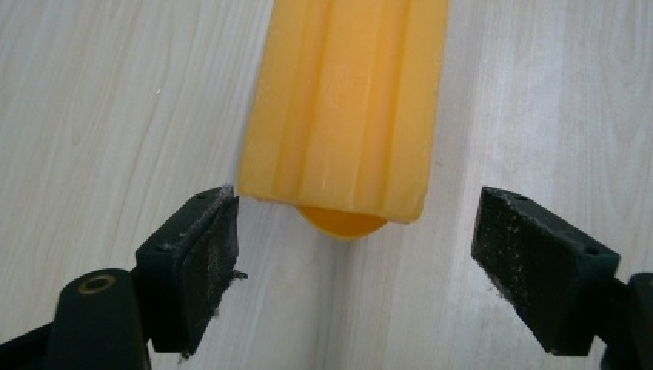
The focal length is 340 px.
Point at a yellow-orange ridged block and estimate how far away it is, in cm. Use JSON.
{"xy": [339, 141], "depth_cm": 12.5}
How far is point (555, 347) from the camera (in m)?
0.07
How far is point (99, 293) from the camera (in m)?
0.06
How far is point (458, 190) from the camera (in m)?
0.20
